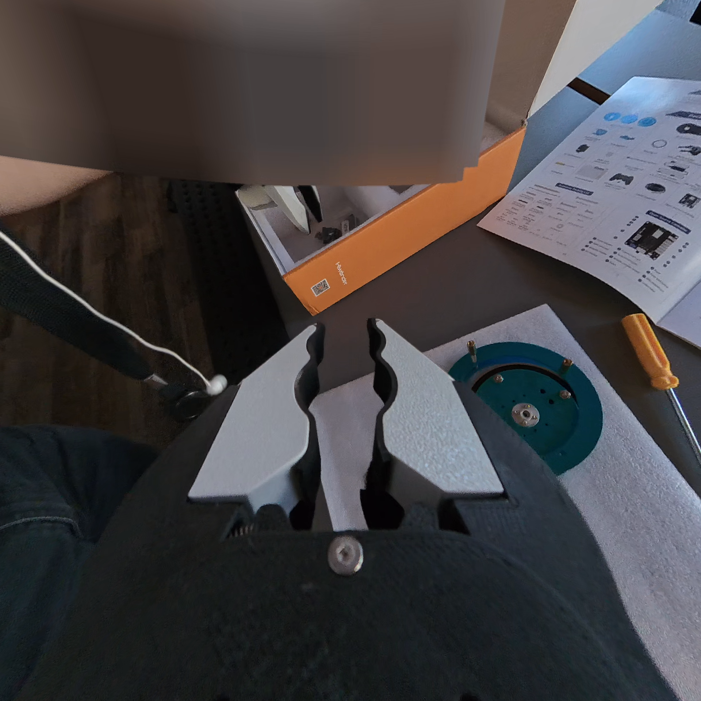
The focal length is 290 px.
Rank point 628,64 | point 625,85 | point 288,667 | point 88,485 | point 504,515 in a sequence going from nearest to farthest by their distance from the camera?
point 288,667 → point 504,515 → point 88,485 → point 625,85 → point 628,64

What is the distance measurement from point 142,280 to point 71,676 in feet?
6.396

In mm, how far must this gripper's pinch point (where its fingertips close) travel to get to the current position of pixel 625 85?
519

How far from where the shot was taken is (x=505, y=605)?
0.146 ft

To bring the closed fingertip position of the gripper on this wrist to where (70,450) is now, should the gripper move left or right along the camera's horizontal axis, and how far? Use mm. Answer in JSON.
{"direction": "left", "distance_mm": 316}

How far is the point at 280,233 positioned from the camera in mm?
415

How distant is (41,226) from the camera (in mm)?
2108

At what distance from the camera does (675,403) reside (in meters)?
0.240

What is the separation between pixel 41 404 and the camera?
4.748 feet

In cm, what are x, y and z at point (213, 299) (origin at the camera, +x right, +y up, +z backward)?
(-18.4, 6.8, -39.3)

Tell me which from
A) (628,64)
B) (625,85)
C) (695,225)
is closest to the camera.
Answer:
(695,225)

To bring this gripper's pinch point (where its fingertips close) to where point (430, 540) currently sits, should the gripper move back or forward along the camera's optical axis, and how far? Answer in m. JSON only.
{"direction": "back", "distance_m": 0.101}

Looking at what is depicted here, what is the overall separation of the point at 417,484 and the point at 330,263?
0.274 m

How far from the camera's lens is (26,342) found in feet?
5.456

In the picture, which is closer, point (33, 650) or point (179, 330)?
point (33, 650)

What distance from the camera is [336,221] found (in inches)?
15.96

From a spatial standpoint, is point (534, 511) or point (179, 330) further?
point (179, 330)

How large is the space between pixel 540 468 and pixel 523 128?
1.171 ft

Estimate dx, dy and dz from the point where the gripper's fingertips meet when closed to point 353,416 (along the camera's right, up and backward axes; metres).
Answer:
(0.004, -0.081, -0.152)

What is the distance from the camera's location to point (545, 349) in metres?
0.266

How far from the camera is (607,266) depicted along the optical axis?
28.5 centimetres

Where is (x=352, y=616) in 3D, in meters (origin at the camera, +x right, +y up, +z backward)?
(0.000, -0.039, -0.043)

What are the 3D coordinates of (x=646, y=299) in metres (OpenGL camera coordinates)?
(0.275, 0.048, -0.273)

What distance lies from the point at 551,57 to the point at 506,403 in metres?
0.297

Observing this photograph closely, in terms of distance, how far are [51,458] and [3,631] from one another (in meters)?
0.165

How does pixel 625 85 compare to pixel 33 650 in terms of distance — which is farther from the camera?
pixel 625 85

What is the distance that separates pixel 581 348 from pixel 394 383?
0.274 metres
